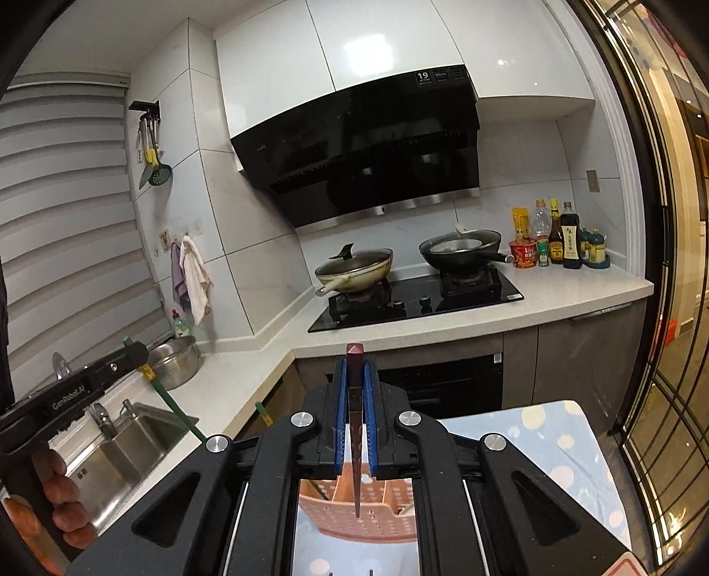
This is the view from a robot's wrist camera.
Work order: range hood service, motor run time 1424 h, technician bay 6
Query: The spot at column 248, row 252 vs the spot at column 538, row 452: is the first one farther from the camera?
Result: yes
Query: When you look at this picture and think about how far things are from the camera, which would you say is nearer, the black range hood at column 367, row 146 or the spot at column 437, row 502?
Result: spot at column 437, row 502
Query: Depth to the spot at column 431, row 430, please. Give it in cm. Just the number.
Result: 7.0
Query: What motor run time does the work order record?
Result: 1424 h
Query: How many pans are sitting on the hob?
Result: Two
Query: Which is more close to camera, the gas hob at column 416, row 301 or the spot at column 308, row 423?
Result: spot at column 308, row 423
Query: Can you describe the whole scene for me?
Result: A black two-jawed gripper holds a slim, dark reddish-brown pointed object above a pink basket on a pale blue cloth with light spots. Behind it is a kitchen with a white counter, a sink, a black hob with pans on it and a large black range hood. Bottles and condiments stand on the counter to the right, and a striped blind covers the window on the left.
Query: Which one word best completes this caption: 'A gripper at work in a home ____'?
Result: Kitchen
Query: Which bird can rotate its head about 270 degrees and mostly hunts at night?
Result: An owl
